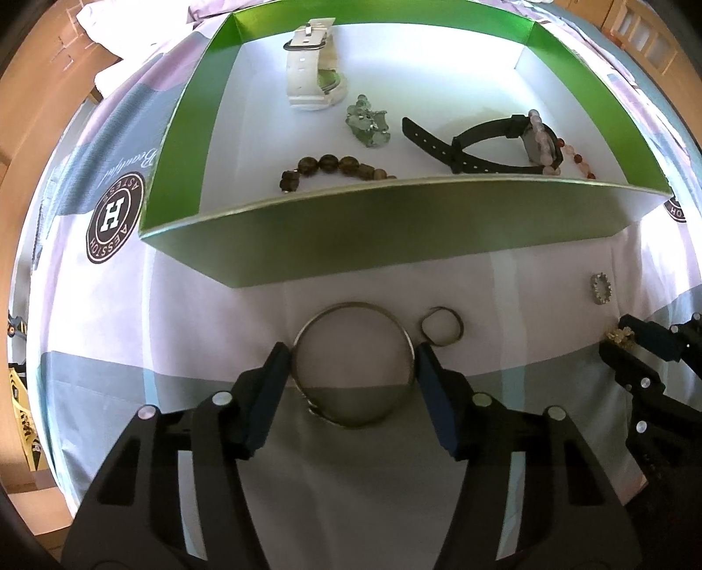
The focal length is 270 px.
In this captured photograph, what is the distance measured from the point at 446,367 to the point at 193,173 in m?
0.147

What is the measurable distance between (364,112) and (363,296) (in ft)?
0.369

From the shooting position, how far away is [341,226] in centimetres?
8.2

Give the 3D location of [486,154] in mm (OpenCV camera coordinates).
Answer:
(90, -83, 148)

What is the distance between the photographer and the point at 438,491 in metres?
0.102

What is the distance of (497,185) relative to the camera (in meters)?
0.065

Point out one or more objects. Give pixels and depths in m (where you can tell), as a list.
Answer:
- pink bead bracelet (544, 140)
- small dark ring (441, 327)
- black watch (496, 145): 0.151 m
- brown bead bracelet (329, 169)
- silver bangle (353, 416)
- green box (395, 228): 0.089 m

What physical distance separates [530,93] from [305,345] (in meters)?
0.292

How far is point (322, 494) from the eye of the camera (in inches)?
4.10

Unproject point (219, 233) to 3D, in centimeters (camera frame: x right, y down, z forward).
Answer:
(-3.9, -1.4, 7.3)

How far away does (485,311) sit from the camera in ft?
0.410

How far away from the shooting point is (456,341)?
122 mm

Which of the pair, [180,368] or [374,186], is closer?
[374,186]

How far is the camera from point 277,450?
111 millimetres

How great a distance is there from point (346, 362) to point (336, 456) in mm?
48

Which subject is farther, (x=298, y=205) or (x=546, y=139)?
(x=546, y=139)

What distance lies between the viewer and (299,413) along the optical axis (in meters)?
0.116
